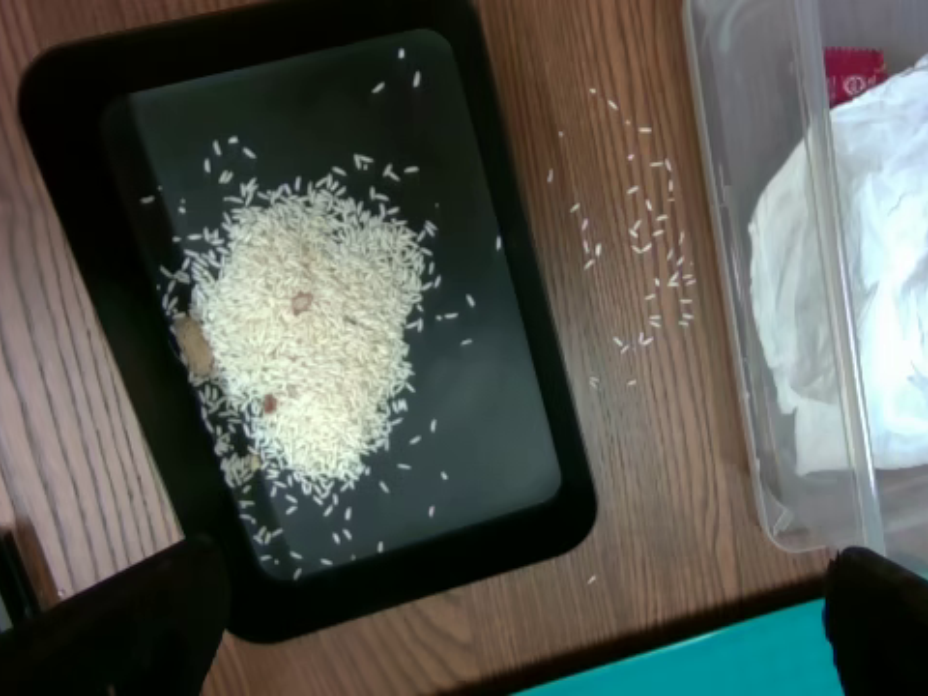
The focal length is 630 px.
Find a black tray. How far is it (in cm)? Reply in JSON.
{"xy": [260, 74], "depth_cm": 28.8}
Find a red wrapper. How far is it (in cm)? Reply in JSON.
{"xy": [857, 70], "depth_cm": 28.8}
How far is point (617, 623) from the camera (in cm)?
36.4
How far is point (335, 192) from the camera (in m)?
0.301
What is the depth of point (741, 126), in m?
0.325
